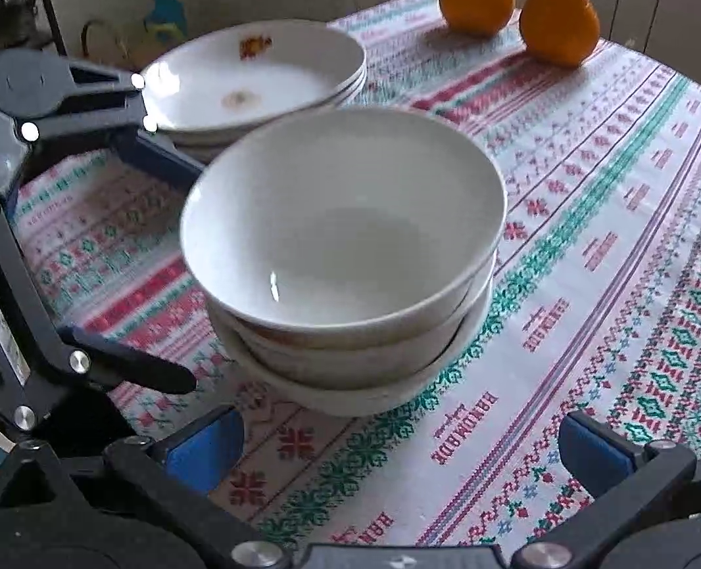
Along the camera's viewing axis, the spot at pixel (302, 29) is 15 inches out.
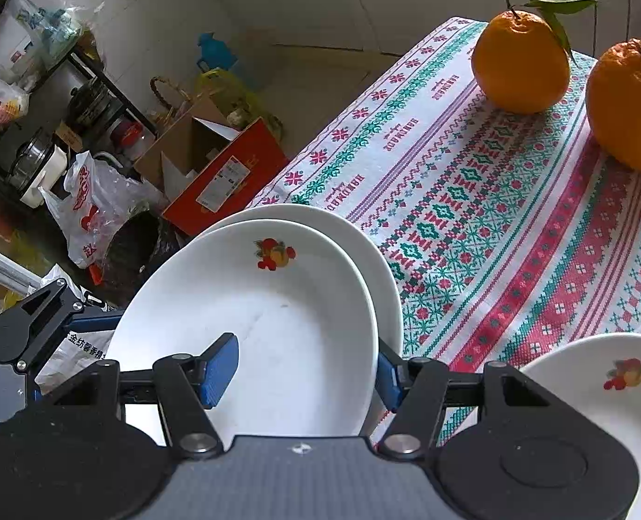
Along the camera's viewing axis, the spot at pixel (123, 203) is 38 inches out.
